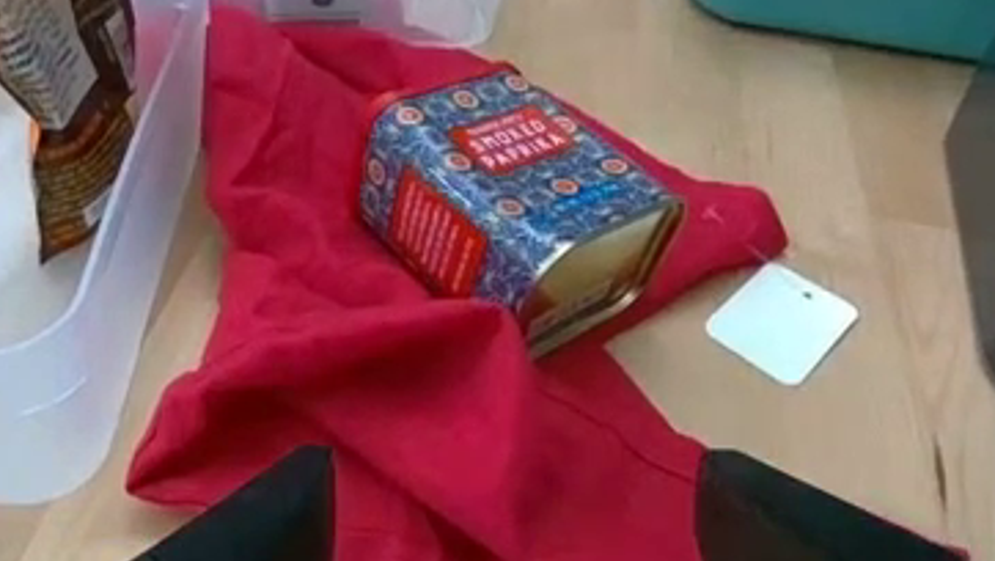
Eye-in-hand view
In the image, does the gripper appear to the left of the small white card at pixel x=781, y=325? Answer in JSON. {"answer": true}
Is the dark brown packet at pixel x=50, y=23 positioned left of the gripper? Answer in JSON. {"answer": true}
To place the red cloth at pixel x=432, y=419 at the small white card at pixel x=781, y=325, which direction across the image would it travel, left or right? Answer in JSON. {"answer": "right"}
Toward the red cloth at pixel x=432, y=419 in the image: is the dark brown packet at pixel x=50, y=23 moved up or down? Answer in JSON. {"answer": "down"}
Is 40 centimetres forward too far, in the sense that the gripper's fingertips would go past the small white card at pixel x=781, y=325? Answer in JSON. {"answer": true}
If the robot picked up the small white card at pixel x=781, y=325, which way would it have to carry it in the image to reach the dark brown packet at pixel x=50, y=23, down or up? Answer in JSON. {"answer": "up"}
